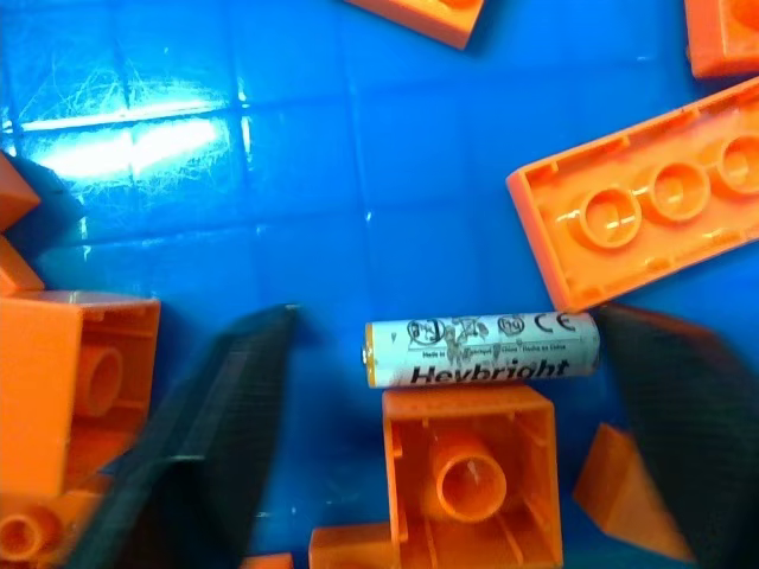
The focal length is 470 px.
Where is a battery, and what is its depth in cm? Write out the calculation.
Location: (428, 352)
Edges: (363, 355), (598, 343)
Apparent size = √((598 − 363)² + (355 − 343)²) = 235 px
Real size ≈ 4.9 cm
Depth = focal length × real size / apparent size = 470 × 4.9 / 235 = 9.8 cm
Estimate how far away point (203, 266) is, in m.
0.106
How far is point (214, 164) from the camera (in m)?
0.106
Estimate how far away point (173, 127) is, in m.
0.105
